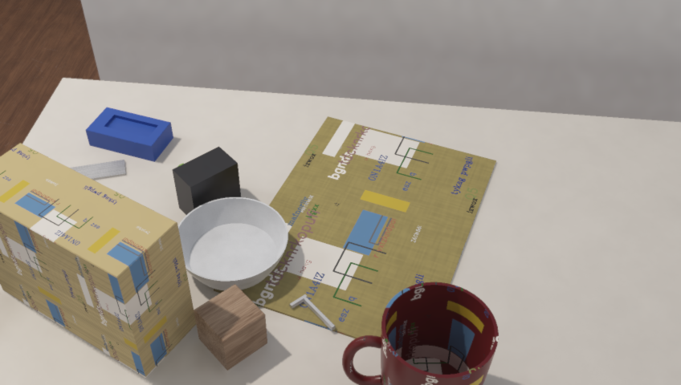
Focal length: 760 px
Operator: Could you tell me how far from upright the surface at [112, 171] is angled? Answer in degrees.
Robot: 88°
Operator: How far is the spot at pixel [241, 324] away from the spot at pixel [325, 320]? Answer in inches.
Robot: 3.8 in
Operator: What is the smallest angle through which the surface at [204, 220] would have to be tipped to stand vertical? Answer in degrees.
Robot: 24°
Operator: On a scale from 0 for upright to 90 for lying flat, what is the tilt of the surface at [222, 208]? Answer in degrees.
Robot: 20°
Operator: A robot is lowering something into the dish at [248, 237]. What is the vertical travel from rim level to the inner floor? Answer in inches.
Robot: 1.1 in
